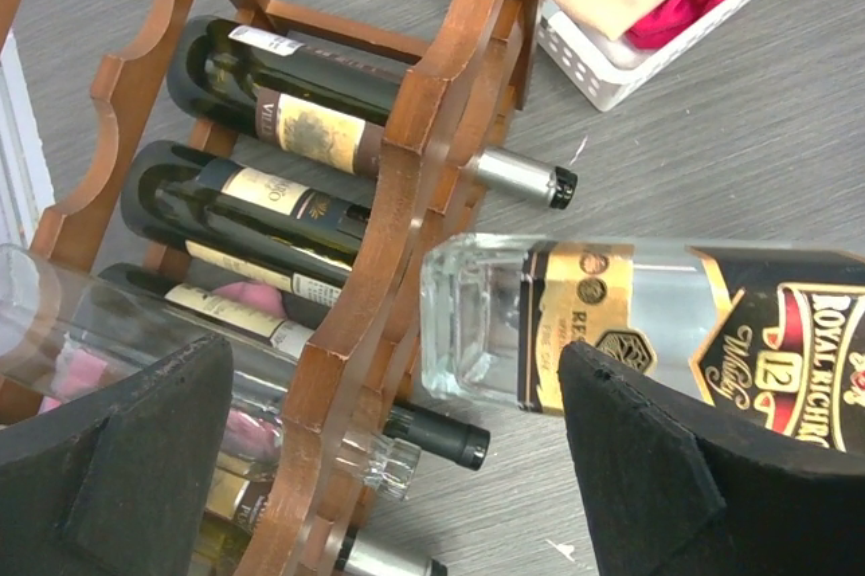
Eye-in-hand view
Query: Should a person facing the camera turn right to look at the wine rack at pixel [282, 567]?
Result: Yes
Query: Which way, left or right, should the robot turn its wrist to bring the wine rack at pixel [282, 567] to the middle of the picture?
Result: Left
